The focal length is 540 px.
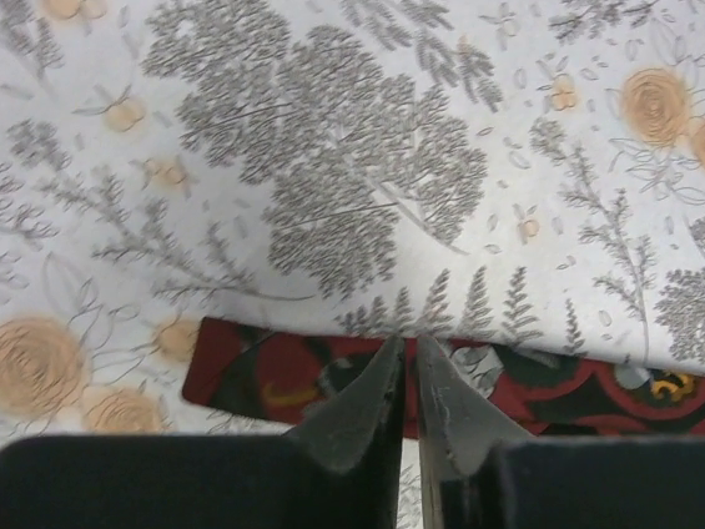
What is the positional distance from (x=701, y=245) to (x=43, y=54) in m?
0.308

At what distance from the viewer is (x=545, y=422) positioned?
235 mm

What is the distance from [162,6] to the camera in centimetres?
23.0

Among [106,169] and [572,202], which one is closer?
[106,169]

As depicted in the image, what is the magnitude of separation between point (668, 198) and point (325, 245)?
173 millimetres

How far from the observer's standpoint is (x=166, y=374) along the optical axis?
0.227 metres

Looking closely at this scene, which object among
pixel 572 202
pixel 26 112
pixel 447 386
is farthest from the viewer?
pixel 572 202

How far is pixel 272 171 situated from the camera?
0.234 metres

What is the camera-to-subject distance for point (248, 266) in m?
0.232

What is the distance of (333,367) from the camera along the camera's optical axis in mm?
229

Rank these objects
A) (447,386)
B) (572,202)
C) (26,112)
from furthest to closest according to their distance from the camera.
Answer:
(572,202) → (26,112) → (447,386)

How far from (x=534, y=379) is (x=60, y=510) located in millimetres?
229

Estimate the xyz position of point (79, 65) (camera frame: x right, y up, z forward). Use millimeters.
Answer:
(-106, 78, 226)

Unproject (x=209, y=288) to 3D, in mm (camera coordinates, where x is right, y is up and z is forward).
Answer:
(-58, -10, 230)

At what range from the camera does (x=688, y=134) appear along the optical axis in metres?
0.258

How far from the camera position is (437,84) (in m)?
0.243

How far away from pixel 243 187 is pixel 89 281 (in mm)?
70

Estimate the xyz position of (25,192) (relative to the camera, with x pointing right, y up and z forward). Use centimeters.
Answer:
(-12.5, 2.7, 22.3)

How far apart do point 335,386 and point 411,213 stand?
3.22 inches

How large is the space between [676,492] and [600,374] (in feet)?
0.775

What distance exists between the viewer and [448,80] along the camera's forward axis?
24.4 cm

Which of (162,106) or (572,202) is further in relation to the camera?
(572,202)

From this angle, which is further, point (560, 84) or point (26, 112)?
point (560, 84)
